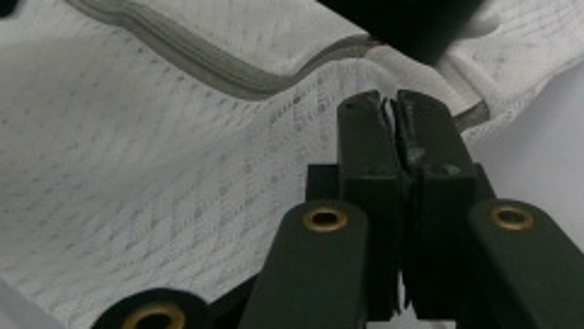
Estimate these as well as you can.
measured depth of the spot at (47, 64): 195 millimeters
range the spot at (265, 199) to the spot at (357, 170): 64 millimeters
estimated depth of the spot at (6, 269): 147 millimeters
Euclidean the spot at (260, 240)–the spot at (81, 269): 45 millimeters
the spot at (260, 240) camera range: 134 millimeters
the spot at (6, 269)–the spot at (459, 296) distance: 121 millimeters
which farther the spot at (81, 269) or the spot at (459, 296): The spot at (81, 269)
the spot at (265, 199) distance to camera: 139 millimeters
